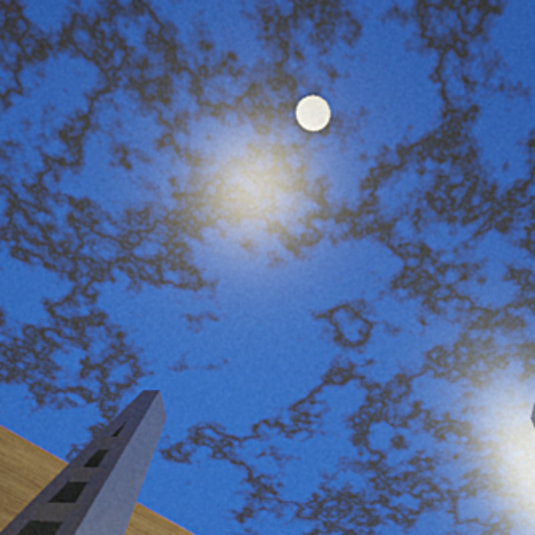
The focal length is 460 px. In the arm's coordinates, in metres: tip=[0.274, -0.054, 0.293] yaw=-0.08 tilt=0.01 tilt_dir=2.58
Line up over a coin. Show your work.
Coin: pixel (313, 113)
Going straight down, the gripper lands at: (348, 142)
Gap right in the image ≈ -0.027 m
Gap up in the image ≈ 0.023 m
Image right, in the arm's axes = (cos(yaw), sin(yaw)) = (cos(-0.08), sin(-0.08)) = (0.997, -0.080)
Image up, in the arm's axes = (-sin(yaw), cos(yaw)) = (0.080, 0.997)
Move = gap right × image right + gap up × image up = -0.027 × (0.997, -0.080) + 0.023 × (0.080, 0.997) = (-0.025, 0.025) m
New position = tip + move = (0.274, -0.054) + (-0.025, 0.025) = (0.249, -0.029) m
Distance to move = √((-0.025)² + 0.025²) = 0.035 m
Already lined up (within 0.02 m)? 0.035 ≥ 0.02, so no
